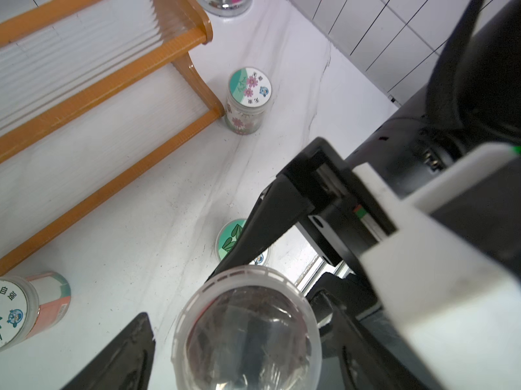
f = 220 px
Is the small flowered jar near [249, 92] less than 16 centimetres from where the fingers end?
No
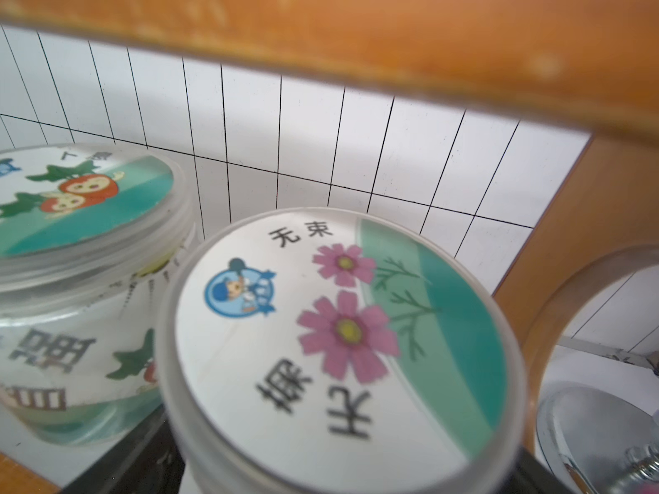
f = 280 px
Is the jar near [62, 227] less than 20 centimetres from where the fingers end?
Yes
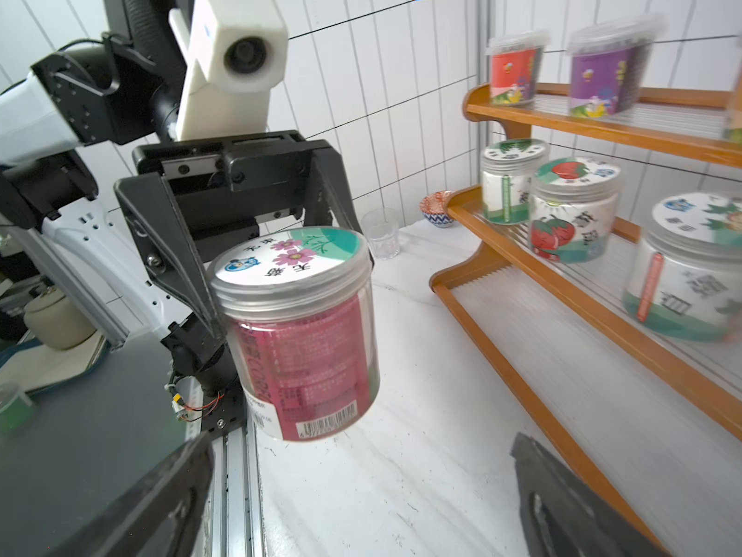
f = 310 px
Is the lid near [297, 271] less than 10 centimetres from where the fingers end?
Yes
